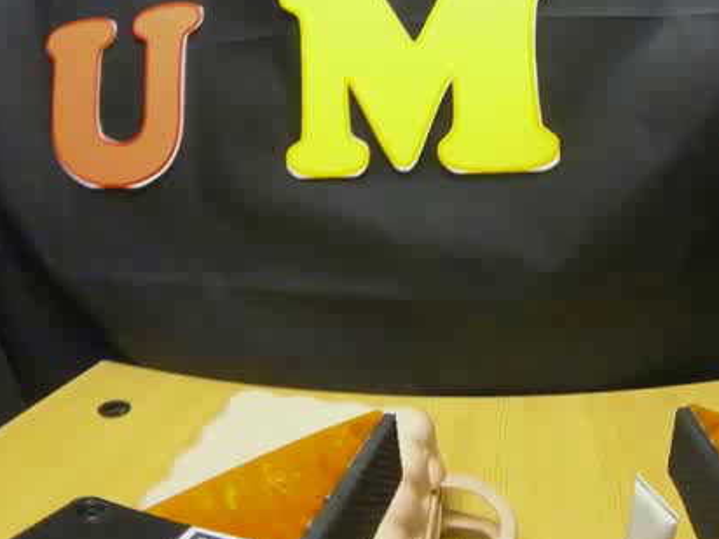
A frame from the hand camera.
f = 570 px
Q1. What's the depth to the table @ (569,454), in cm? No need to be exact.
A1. That's 56 cm.

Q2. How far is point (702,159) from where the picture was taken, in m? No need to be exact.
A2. About 0.50 m.

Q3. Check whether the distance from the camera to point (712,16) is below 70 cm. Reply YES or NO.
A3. YES

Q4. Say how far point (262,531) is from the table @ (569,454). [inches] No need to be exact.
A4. I'd say 22 in.

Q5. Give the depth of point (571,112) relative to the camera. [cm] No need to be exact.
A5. I'd say 53 cm.

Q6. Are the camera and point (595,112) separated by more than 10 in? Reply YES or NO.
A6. YES

